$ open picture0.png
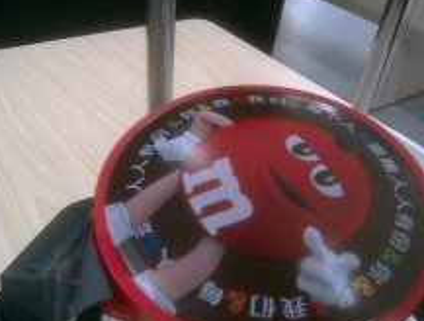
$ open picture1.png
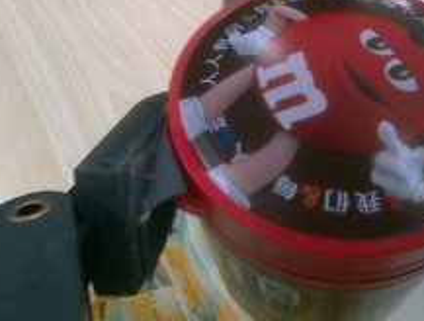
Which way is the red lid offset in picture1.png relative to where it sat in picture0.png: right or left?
right
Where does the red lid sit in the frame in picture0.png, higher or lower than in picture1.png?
lower
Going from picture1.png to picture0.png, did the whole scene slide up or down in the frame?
down
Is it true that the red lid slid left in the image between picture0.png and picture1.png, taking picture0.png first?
no
